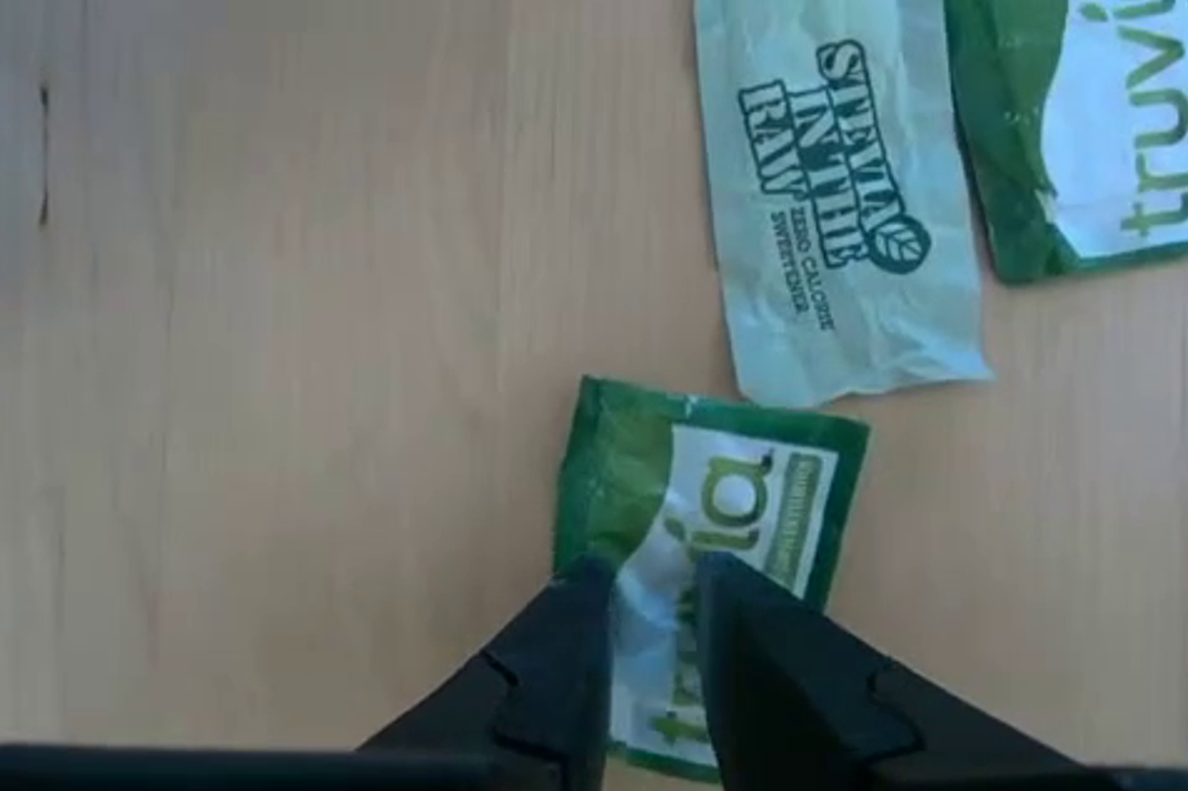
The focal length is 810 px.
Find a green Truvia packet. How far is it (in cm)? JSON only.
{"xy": [700, 475], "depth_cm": 10.6}
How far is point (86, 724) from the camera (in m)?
0.111
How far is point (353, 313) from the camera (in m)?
0.111
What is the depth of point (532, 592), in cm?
10.9
